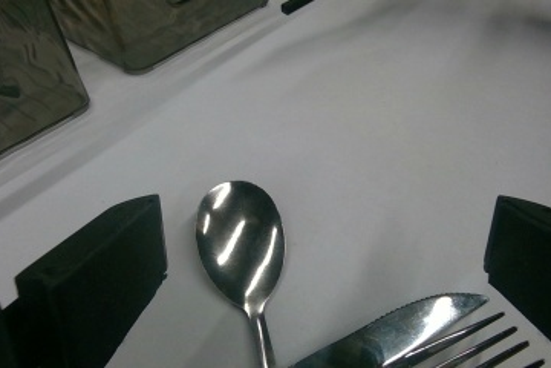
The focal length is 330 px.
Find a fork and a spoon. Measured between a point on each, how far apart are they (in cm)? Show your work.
Fork: pixel (430, 348), depth: about 12.0 cm
Spoon: pixel (241, 236), depth: about 13.3 cm
Offset in the image plane: about 8.1 cm
Depth offset = 13.3 - 12.0 = 1.3 cm
Total distance = sqrt(offset in the image plane^2 + depth offset^2) = sqrt(8.1^2 + 1.3^2) = 8.2 cm
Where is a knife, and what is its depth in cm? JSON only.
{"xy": [375, 347], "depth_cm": 11.7}
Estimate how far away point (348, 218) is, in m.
0.157
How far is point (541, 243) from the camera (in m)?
0.062
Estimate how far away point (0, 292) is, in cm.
11.8
